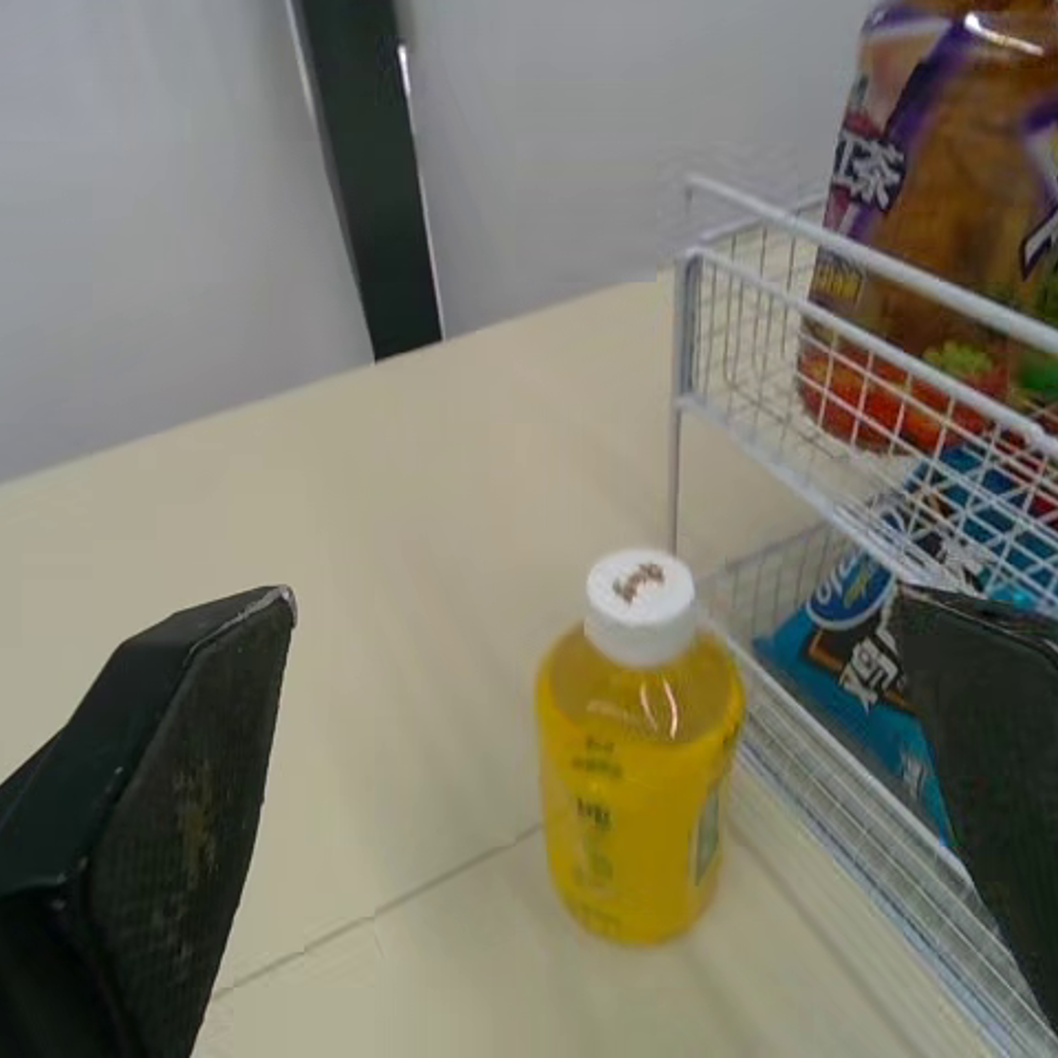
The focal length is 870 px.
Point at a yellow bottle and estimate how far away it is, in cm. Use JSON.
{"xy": [635, 761], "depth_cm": 24.2}
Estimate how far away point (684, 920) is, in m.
0.302
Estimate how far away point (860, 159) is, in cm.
24.3
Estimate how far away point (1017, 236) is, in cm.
23.3
